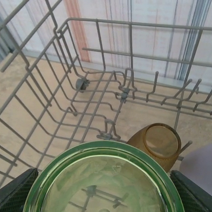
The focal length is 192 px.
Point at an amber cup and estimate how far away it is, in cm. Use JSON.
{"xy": [159, 142], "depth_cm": 23.4}
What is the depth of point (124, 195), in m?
0.094
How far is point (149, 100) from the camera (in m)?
0.406
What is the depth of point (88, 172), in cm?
9.5
